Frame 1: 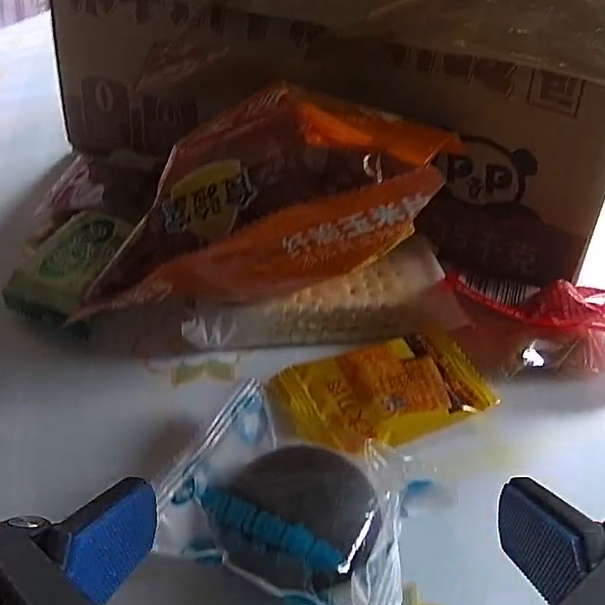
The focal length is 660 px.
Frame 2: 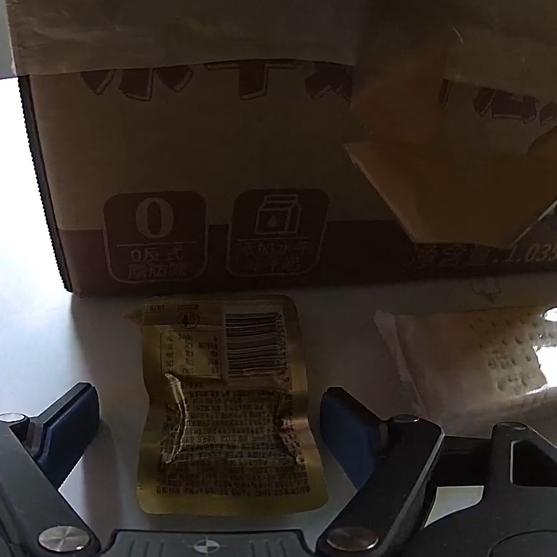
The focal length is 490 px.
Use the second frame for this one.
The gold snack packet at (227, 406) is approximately five centimetres in width.
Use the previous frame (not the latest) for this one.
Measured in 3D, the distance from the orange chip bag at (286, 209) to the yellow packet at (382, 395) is seven centimetres.
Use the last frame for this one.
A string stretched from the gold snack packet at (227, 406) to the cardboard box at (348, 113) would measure ten centimetres.
